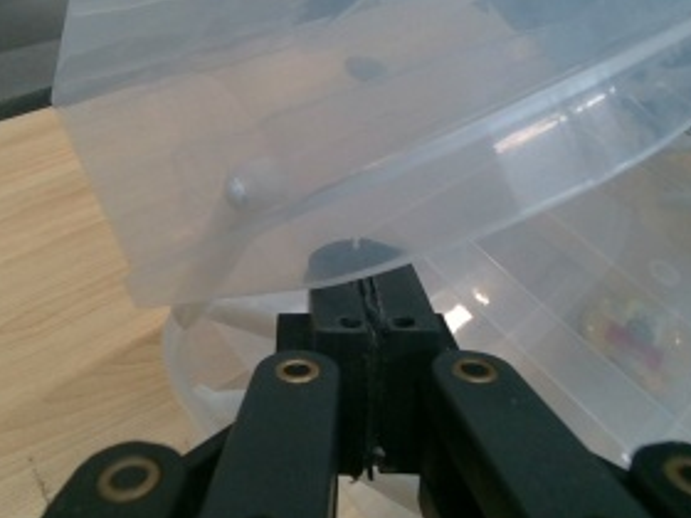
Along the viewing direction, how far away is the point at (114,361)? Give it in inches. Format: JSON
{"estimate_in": 11.7}

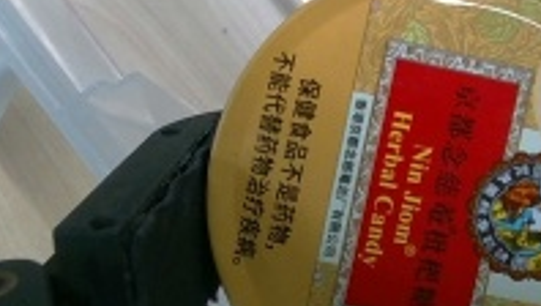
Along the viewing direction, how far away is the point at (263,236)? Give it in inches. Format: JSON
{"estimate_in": 3.3}

